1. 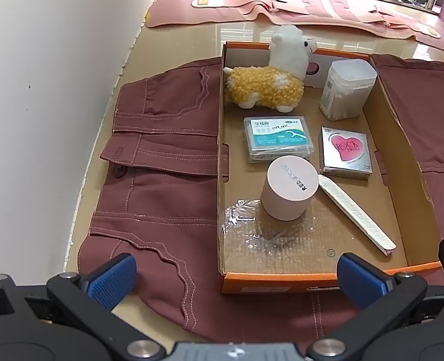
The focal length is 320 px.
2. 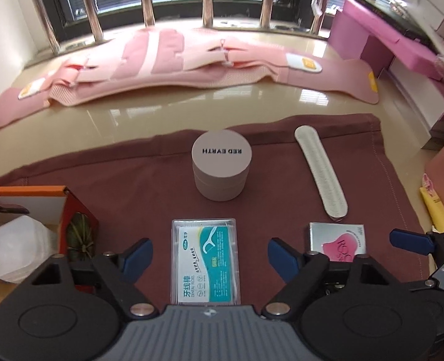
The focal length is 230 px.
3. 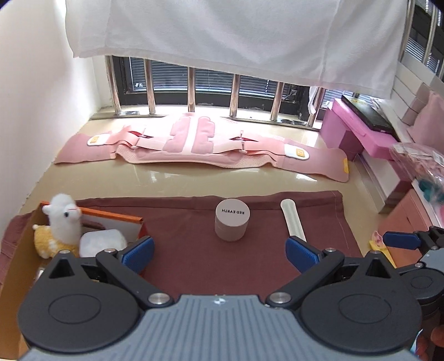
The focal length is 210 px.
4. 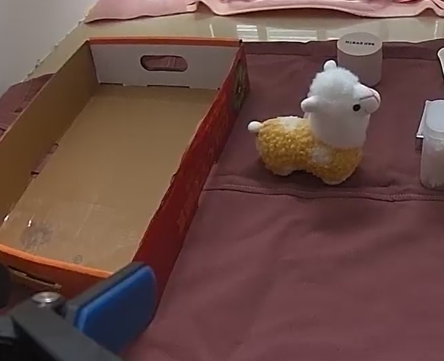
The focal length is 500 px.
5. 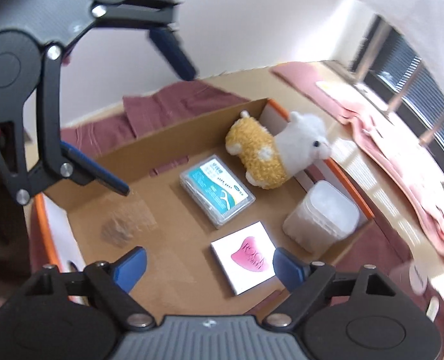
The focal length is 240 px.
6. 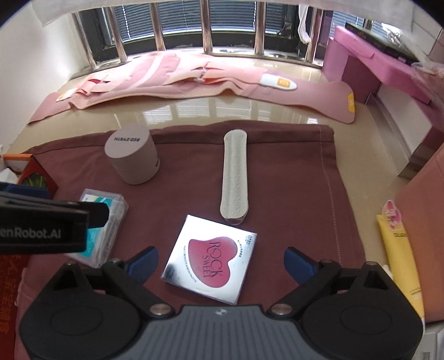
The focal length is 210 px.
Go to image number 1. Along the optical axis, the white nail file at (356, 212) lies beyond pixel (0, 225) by 13 cm.
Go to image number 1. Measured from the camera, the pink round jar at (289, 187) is 31 cm away.
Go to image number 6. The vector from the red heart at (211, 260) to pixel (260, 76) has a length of 36 cm.
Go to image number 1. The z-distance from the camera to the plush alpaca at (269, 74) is 39 cm.
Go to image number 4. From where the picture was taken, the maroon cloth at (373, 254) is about 42 cm away.
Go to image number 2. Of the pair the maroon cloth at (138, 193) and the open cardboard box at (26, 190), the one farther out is the maroon cloth.
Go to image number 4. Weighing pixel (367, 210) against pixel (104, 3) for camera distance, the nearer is pixel (367, 210).
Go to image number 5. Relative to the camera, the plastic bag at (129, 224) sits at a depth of 27 cm.
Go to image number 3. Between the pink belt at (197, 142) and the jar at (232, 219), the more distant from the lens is the pink belt.
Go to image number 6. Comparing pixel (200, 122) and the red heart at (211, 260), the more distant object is pixel (200, 122).
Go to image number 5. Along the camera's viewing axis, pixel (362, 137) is 45 cm out.
